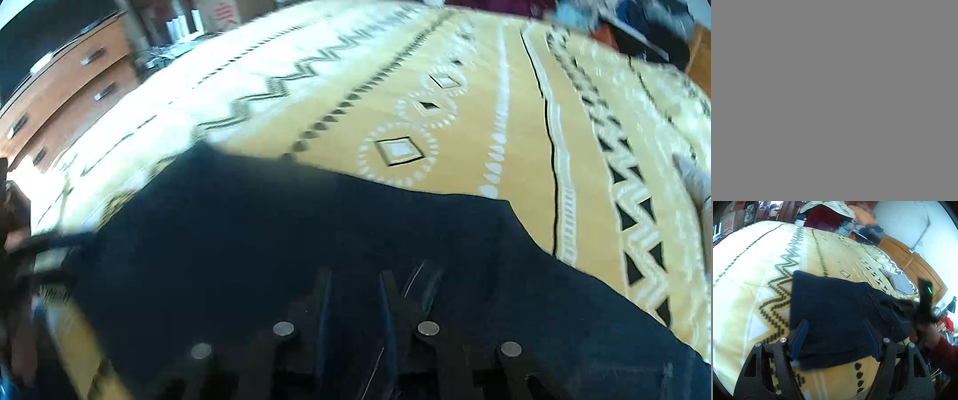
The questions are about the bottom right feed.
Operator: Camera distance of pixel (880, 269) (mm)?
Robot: 814 millimeters
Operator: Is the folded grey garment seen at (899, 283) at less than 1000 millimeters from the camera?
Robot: yep
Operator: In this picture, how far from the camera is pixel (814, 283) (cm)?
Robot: 23.6 centimeters
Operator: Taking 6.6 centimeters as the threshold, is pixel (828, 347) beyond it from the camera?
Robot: yep
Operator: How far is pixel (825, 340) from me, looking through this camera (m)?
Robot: 0.151 meters
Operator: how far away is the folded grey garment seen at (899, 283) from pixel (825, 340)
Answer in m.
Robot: 0.791 meters
